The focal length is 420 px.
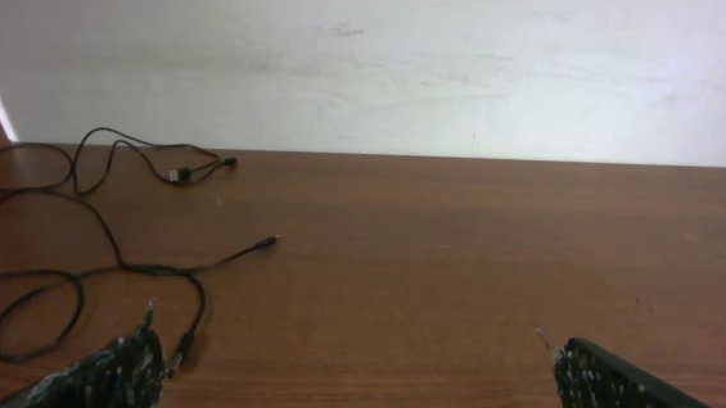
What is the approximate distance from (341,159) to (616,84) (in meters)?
0.39

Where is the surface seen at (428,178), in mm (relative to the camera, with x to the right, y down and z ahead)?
(88, -34, 559)

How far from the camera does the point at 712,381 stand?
287 millimetres

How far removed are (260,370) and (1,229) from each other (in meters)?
0.35

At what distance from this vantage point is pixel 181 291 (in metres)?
0.36

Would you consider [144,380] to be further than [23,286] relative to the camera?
No

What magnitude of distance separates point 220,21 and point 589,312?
545 mm

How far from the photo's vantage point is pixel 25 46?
58.1cm

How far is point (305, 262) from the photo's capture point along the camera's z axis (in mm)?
401

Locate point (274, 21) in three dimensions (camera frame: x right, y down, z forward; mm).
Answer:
(-116, -240, 549)

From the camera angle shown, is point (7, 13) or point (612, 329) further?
point (7, 13)

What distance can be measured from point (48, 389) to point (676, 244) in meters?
0.53

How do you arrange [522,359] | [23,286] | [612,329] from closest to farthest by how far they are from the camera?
1. [522,359]
2. [612,329]
3. [23,286]

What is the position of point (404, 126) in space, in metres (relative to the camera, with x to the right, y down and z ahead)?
(0.060, -0.113, 0.609)

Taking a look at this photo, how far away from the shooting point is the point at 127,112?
62.1cm

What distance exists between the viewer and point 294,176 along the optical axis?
0.56 meters

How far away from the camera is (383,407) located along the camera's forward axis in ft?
0.88

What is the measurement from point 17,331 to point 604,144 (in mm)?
708

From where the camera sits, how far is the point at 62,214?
464mm

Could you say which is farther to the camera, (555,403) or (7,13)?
(7,13)

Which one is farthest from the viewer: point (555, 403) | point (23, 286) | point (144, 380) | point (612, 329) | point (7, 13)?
point (7, 13)

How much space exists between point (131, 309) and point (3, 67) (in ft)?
1.63

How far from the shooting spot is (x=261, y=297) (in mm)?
357
